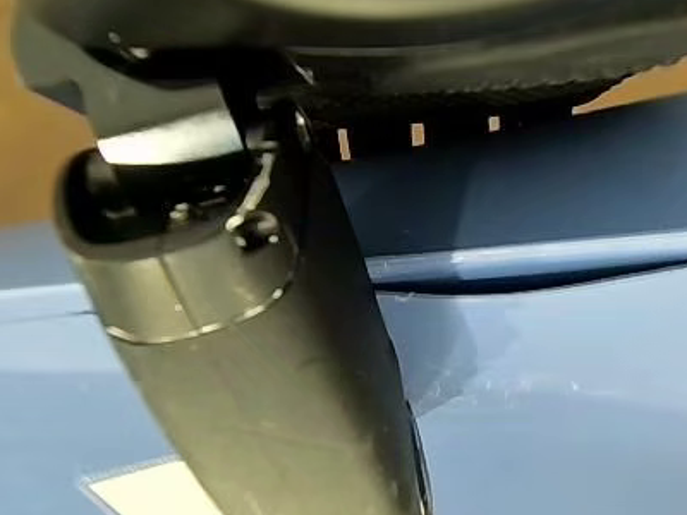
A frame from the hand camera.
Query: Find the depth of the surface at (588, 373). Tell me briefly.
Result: Along the camera's viewing axis, the surface at (588, 373) is 7.8 cm out.
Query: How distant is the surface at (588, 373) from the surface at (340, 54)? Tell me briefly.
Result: The straight-line distance between the surface at (340, 54) and the surface at (588, 373) is 6.2 cm.
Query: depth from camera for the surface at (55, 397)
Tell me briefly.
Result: The surface at (55, 397) has a depth from the camera of 9.4 cm.
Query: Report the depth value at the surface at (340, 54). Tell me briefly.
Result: The distance between the lens and the surface at (340, 54) is 4.6 cm.
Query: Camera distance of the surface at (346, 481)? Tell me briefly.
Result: The camera is separated from the surface at (346, 481) by 6.5 cm.
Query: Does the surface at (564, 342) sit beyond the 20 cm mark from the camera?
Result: No.
